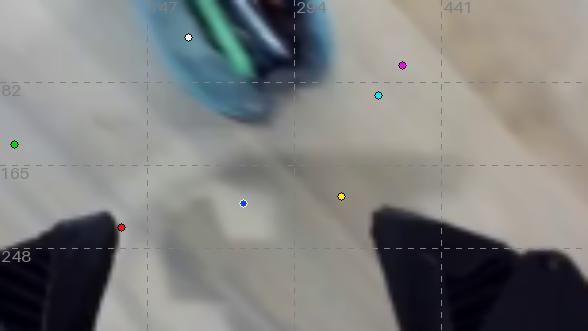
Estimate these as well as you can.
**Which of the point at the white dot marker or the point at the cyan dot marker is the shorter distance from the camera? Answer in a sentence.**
The closer one is the point at the white dot marker.

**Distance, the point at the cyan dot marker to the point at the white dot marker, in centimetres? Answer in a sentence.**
I'd say 15.3 cm.

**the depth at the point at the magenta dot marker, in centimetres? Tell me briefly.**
Close to 41.4 cm.

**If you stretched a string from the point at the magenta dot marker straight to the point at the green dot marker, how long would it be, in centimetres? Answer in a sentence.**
It's about 28.4 cm.

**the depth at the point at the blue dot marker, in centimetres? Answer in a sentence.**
The depth is 40.9 cm.

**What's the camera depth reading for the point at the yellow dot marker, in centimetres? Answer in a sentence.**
That's 41.5 cm.

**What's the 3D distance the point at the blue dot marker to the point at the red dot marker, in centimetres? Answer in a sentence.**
That's roughly 9.2 cm.

